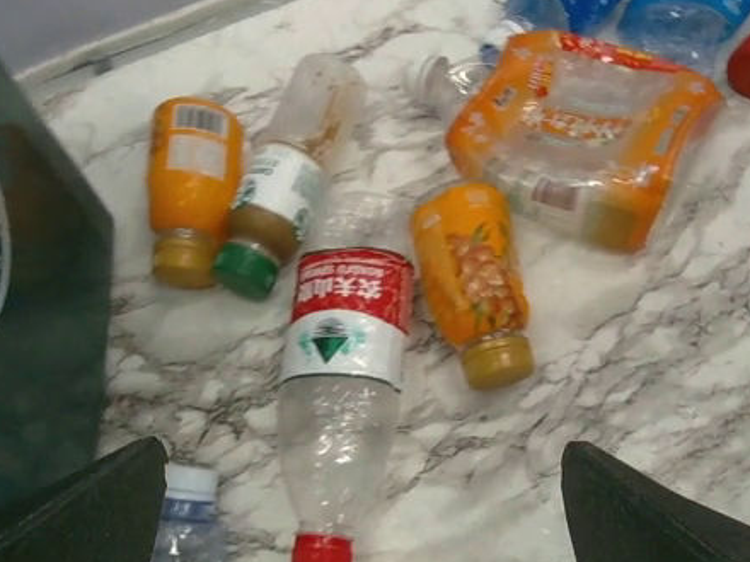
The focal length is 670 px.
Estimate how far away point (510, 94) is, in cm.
42.4
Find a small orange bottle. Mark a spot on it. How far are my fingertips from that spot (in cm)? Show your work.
Where the fingertips would meet: pixel (362, 457), depth: about 14.9 cm
Small orange bottle: pixel (195, 160), depth: about 42.3 cm
Ahead = object depth - fingertip depth = 42.3 - 14.9 = 27.4 cm
Right of the fingertips: about -11.9 cm
Down from the fingertips: about -15.3 cm
Distance = sqrt(ahead^2 + right^2 + down^2) = sqrt(27.4^2 + (-11.9)^2 + (-15.3)^2) = 33.6 cm
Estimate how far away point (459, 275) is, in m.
0.369
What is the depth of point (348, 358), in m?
0.362
